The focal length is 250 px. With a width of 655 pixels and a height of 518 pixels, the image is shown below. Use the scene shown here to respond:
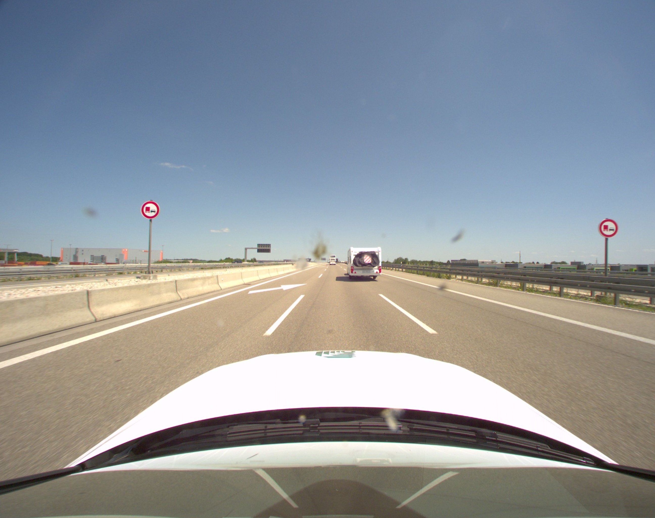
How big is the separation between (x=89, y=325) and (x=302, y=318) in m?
5.19

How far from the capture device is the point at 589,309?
7.33 metres

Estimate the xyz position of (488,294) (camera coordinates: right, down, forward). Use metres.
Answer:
(6.75, 1.58, 10.56)

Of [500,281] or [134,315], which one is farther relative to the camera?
[500,281]

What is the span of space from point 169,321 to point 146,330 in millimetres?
868

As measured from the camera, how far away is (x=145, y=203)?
10.1m

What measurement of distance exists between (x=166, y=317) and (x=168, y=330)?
1.60m

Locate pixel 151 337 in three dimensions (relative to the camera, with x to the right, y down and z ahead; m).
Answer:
(-3.68, 1.60, 4.98)

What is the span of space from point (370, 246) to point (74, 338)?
48.1 ft

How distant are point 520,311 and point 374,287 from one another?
732 centimetres

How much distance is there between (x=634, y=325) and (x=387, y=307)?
222 inches

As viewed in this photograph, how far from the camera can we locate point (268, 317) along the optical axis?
21.9 feet

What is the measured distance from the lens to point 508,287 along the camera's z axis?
46.6 feet

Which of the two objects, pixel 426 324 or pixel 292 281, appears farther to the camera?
pixel 292 281

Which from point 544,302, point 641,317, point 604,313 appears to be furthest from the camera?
point 544,302

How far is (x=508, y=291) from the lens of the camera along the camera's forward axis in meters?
11.7

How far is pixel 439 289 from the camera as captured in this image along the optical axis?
499 inches

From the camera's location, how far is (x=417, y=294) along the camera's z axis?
10917 millimetres

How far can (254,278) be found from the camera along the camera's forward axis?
1920cm

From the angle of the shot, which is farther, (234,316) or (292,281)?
(292,281)

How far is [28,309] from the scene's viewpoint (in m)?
5.09

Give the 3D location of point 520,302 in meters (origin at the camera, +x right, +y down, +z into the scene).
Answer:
(6.61, 1.56, 8.59)

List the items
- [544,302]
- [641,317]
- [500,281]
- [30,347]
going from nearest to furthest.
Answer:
[30,347], [641,317], [544,302], [500,281]
